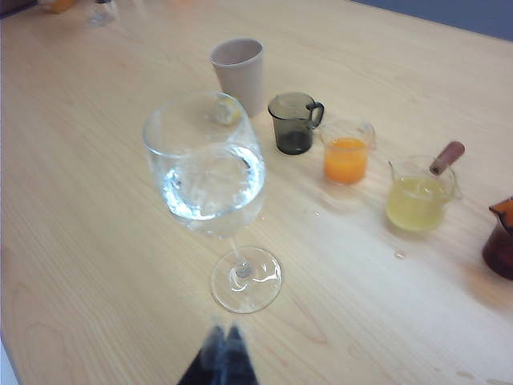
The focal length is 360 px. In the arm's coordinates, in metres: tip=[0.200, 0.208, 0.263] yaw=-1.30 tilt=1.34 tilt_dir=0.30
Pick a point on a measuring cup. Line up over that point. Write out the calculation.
Measuring cup: at (419, 196)
Spot straight below the gripper: below the image
Offset right in the image ≈ 0.142 m
Offset up in the image ≈ 0.216 m
Image right, in the arm's axes = (cos(yaw), sin(yaw)) = (cos(-1.30), sin(-1.30)) = (0.267, -0.964)
Image up, in the arm's axes = (-sin(yaw), cos(yaw)) = (0.964, 0.267)
Move = offset right × image right + offset up × image up = 0.142 × (0.267, -0.964) + 0.216 × (0.964, 0.267) = (0.246, -0.079) m
New position = tip + move = (0.200, 0.208) + (0.246, -0.079) = (0.446, 0.129) m
Distance to move = √(0.246² + (-0.079)²) = 0.258 m
Lined up to begin with (within 0.02 m)? 0.258 ≥ 0.02, so no
